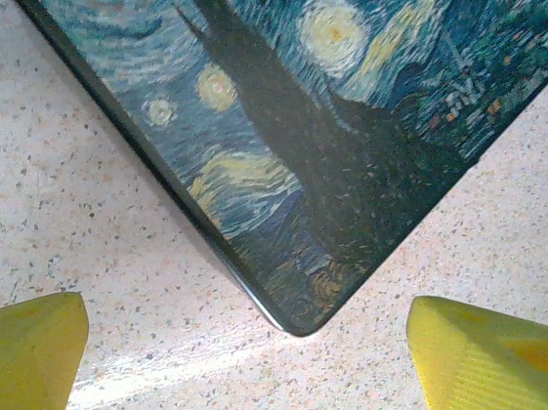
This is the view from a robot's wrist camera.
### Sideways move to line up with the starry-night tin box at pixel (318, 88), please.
27 mm to the right.

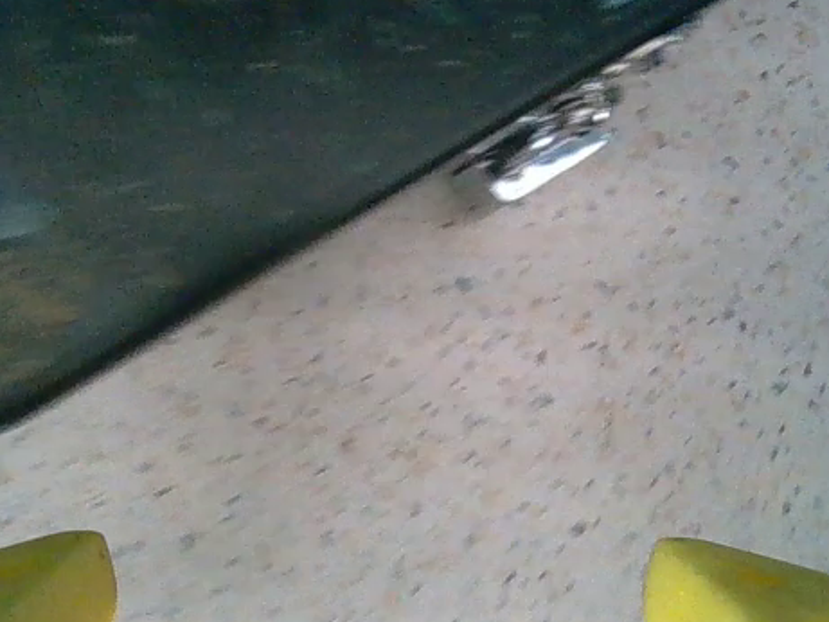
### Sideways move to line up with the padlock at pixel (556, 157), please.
39 mm to the right.

